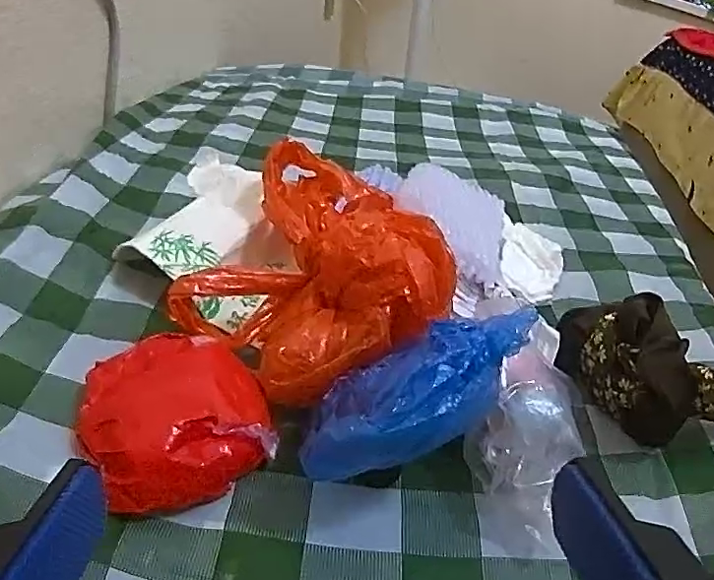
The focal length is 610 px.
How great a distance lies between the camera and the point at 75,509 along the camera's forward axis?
9.5 centimetres

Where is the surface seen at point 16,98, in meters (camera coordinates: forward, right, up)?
(0.342, -0.223, 0.128)

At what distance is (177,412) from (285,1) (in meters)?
0.920

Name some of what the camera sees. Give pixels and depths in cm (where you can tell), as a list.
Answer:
- red bag (173, 424): 19.3 cm
- clear bag (528, 432)
- blue bag (411, 390): 17.6 cm
- orange bag (352, 286): 24.2 cm
- dark crumpled wrapper (637, 365): 23.5 cm

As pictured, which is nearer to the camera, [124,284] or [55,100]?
[124,284]

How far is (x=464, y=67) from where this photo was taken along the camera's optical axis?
158.0cm

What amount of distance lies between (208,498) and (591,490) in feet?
0.470

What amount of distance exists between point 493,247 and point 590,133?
37.5 centimetres

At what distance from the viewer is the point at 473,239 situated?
0.979 feet

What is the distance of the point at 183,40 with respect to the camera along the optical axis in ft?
1.918

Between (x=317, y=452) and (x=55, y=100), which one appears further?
(x=55, y=100)

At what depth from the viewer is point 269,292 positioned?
0.862 ft

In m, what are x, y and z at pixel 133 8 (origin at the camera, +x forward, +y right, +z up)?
(0.465, -0.193, 0.247)

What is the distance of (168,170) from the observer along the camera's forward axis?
0.399m

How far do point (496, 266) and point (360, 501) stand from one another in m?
0.143

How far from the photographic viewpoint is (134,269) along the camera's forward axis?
304mm

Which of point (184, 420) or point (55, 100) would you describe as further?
point (55, 100)

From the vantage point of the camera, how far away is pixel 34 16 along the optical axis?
0.336 m
